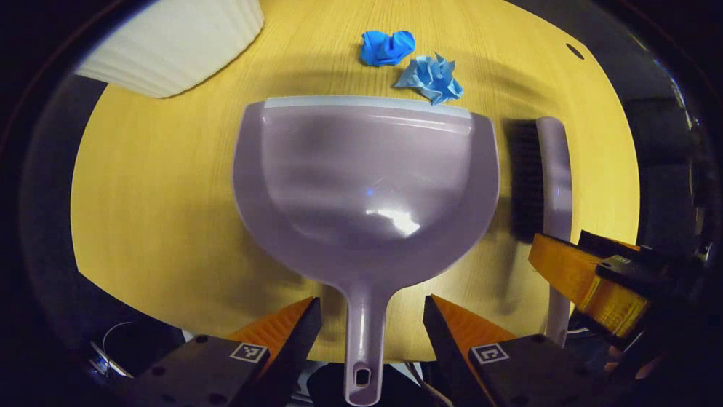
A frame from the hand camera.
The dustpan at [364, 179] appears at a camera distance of 18.7 cm.
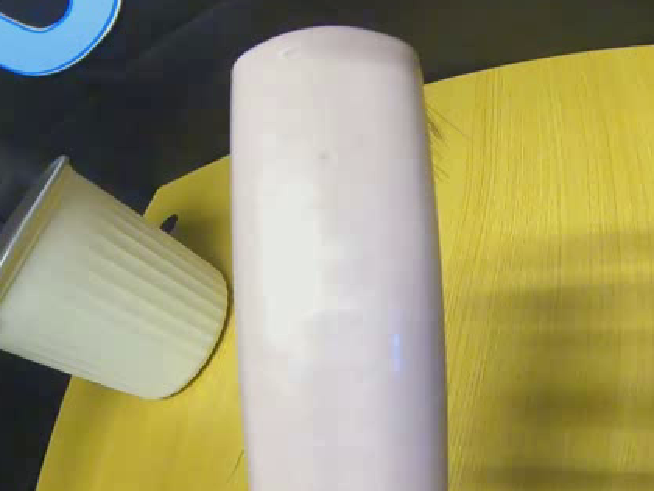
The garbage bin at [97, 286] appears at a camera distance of 42.7 cm.
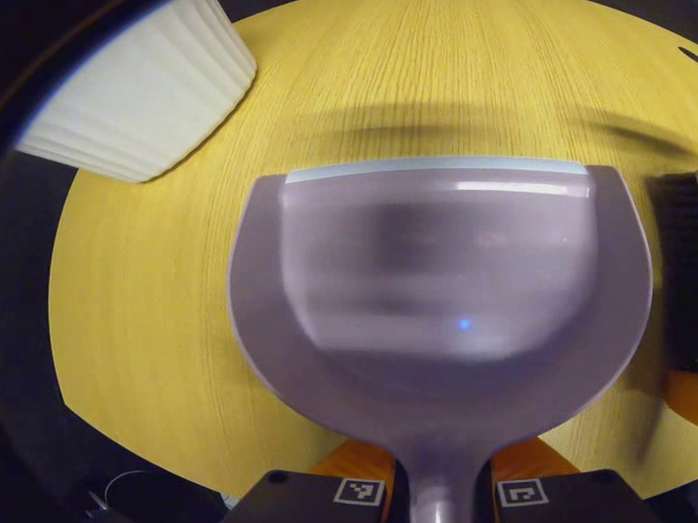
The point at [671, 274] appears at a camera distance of 10.2 cm.
